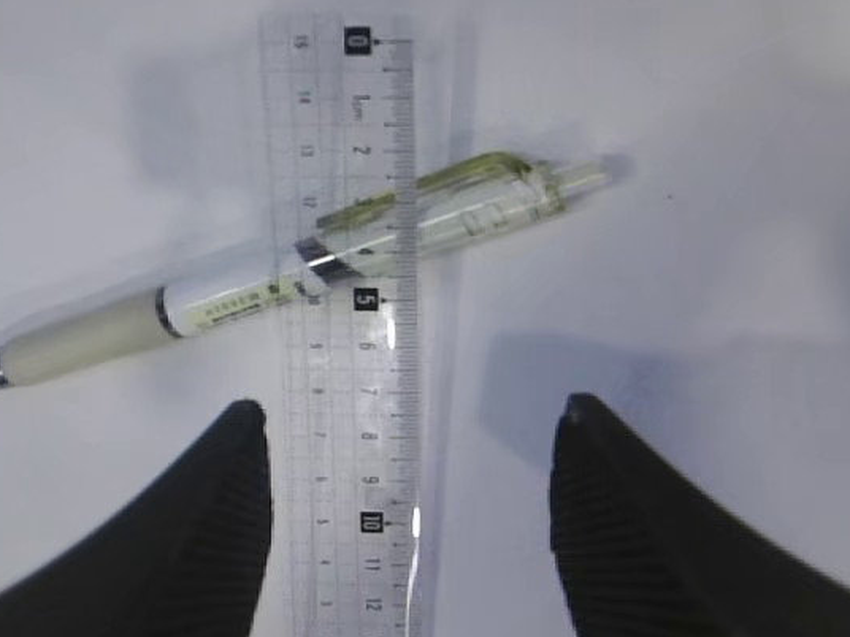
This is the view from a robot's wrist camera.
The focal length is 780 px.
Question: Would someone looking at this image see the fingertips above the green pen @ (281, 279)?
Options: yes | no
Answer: no

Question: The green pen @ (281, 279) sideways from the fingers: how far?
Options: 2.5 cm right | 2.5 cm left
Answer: 2.5 cm left

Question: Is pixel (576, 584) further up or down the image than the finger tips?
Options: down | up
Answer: down

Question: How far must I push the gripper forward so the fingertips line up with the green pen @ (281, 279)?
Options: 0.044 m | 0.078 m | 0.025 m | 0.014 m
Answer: 0.044 m

